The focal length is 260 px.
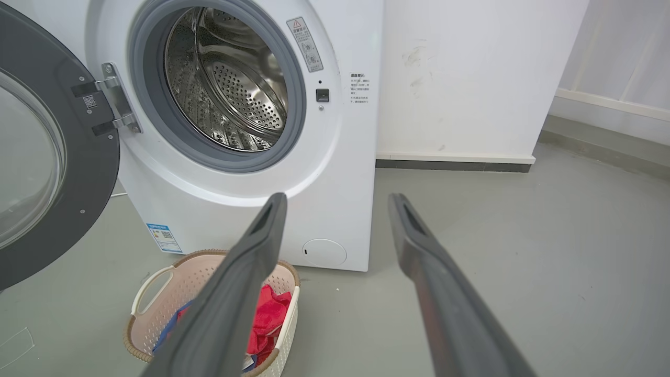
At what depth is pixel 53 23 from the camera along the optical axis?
0.43m

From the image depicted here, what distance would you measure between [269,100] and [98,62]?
17.76 inches

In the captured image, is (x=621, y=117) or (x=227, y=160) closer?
(x=227, y=160)

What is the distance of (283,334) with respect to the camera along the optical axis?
0.43m

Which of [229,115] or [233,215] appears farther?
[229,115]

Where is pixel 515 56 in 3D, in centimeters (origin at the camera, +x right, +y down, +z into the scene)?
(62.9, -43.7, 86.8)

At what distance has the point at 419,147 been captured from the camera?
3.583ft

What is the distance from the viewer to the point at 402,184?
1.05 metres

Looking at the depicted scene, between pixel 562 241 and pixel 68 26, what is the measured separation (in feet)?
4.26

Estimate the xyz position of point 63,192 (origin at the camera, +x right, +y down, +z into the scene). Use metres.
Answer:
(-0.481, 0.015, 0.446)

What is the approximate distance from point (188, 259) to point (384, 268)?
1.630 feet

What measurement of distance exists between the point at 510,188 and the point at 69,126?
129.6 centimetres

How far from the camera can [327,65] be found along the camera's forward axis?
42.2 cm

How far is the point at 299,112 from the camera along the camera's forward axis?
476 mm

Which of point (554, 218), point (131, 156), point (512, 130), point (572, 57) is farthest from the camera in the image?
point (572, 57)

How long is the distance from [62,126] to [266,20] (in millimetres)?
393

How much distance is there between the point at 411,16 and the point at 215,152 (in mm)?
758

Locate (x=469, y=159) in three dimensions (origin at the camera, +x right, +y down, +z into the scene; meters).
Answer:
(0.575, -0.105, 1.084)

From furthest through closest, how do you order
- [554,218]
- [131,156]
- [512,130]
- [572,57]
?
1. [572,57]
2. [512,130]
3. [554,218]
4. [131,156]

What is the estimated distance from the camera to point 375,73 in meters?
0.40

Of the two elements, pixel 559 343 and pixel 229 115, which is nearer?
pixel 559 343

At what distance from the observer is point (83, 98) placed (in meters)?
0.45

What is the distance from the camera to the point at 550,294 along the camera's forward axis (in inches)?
24.93
